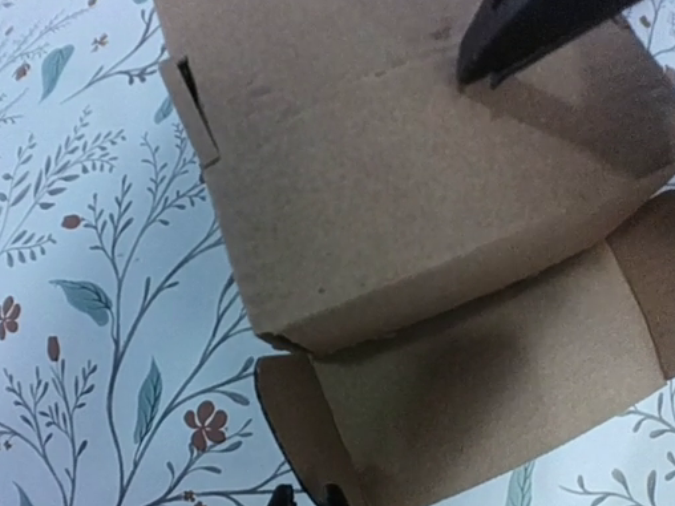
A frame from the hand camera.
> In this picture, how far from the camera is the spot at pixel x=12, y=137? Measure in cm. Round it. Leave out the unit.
17
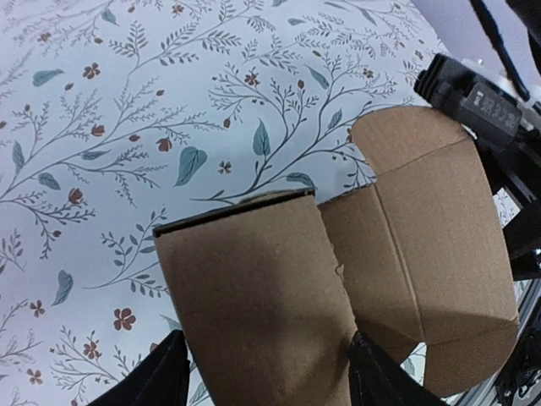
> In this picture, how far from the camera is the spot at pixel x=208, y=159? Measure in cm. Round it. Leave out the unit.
21
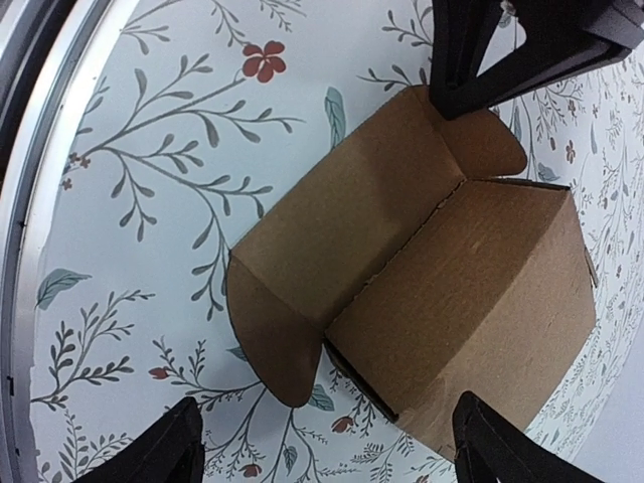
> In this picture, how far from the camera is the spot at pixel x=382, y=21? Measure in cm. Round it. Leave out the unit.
14
